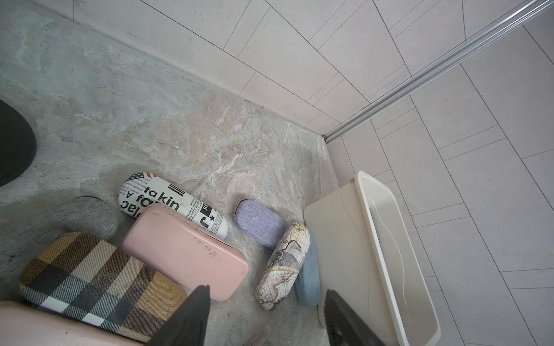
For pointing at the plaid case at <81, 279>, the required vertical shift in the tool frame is down.
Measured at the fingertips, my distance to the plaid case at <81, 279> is 7.4 inches.
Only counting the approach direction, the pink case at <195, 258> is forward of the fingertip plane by 4.8 inches.
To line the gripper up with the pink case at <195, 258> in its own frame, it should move 3.8 inches to the left and 4.4 inches down.
